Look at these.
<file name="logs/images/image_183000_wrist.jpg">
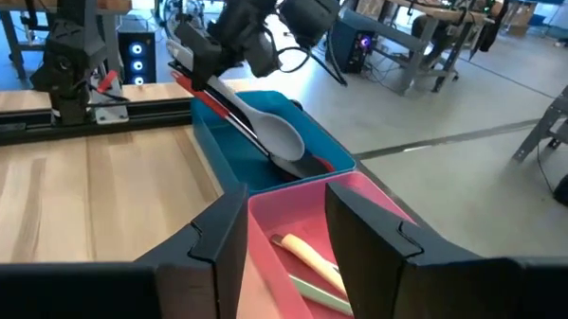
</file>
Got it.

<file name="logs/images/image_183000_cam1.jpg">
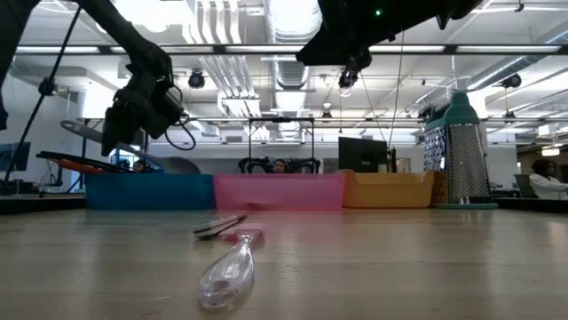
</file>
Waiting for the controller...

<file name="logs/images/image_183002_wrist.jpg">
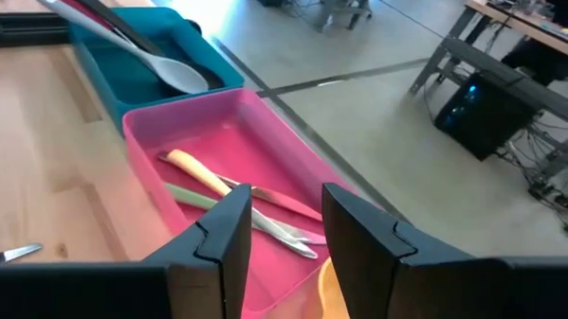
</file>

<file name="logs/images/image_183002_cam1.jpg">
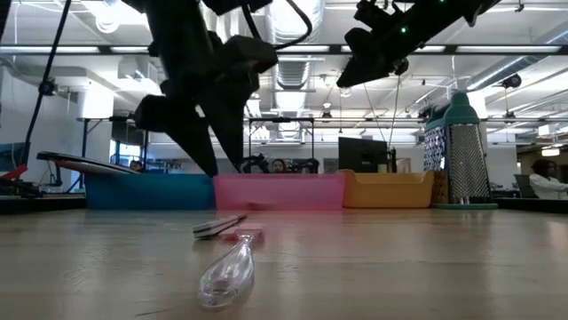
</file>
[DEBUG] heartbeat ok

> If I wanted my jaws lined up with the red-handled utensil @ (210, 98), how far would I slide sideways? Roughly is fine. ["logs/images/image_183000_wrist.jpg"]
I'd say 101mm left.
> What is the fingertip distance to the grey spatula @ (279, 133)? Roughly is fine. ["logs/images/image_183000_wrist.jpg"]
Distance is 401mm.
